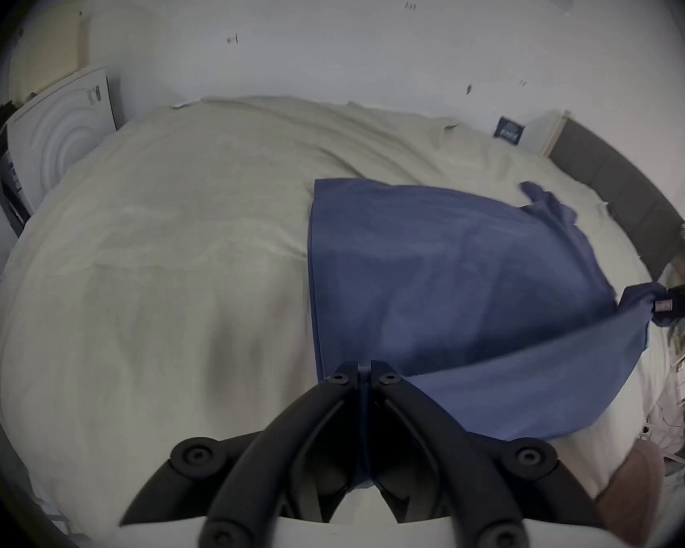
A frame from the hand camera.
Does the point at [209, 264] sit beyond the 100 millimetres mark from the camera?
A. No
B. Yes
B.
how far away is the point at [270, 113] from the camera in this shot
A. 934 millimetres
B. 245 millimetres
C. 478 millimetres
C.
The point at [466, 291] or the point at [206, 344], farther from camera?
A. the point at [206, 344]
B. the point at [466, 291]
B.
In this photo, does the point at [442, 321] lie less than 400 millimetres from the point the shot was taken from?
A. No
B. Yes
B.
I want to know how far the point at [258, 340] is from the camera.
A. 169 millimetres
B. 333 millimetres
A.
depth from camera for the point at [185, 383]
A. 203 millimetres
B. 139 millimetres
B.
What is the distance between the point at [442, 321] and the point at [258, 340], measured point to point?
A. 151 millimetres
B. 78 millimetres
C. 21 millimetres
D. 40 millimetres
A.
